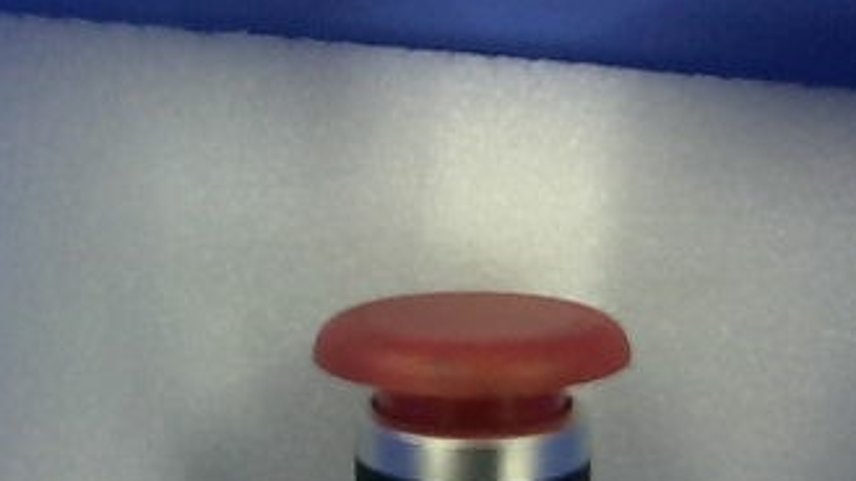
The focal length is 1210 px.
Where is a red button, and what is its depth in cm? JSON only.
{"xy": [459, 365], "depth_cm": 14.2}
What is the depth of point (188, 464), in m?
0.175
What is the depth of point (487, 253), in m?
0.173
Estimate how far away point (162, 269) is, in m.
0.173
